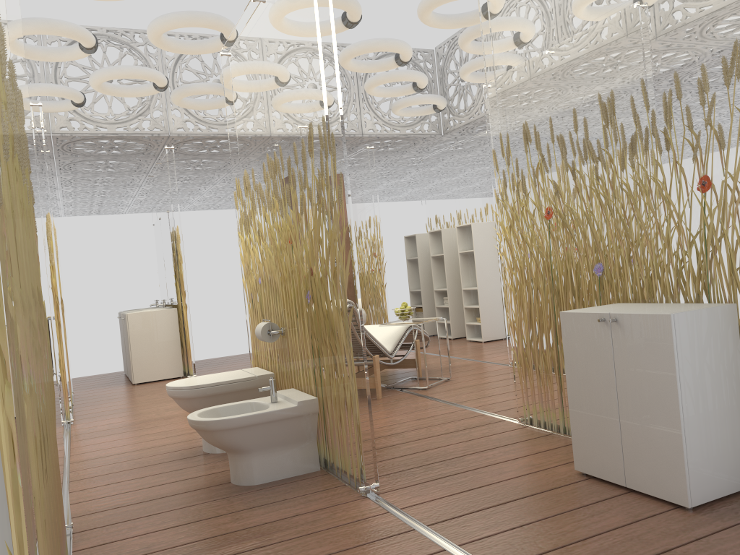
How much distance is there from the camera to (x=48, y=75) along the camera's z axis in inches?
273

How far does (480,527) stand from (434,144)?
7693 millimetres

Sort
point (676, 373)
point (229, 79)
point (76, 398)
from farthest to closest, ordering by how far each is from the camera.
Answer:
point (76, 398) > point (229, 79) > point (676, 373)

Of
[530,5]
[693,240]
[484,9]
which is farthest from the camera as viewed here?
[484,9]

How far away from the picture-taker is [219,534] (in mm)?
2561

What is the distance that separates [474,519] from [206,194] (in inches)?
423

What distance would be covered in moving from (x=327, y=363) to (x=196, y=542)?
0.96 meters

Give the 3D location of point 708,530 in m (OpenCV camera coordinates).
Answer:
(1.15, 0.86, 2.17)

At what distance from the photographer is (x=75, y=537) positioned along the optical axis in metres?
2.68

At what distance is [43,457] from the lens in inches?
57.5

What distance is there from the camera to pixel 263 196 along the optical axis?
379 cm

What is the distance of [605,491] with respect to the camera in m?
2.62

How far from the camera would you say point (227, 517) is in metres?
2.75

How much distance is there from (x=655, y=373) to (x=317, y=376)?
1564mm

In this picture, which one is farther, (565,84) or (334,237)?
(565,84)

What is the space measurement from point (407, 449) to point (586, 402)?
3.67 ft

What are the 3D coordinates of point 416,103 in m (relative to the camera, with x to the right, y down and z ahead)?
(0.57, -2.14, 7.89)

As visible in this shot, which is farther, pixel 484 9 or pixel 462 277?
pixel 462 277

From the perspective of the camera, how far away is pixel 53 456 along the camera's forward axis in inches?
73.8

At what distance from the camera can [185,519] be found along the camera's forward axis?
277cm

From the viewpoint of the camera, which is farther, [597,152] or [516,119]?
[516,119]

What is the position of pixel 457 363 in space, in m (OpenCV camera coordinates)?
(0.87, 0.86, 6.43)

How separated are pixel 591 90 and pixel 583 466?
1.74 metres
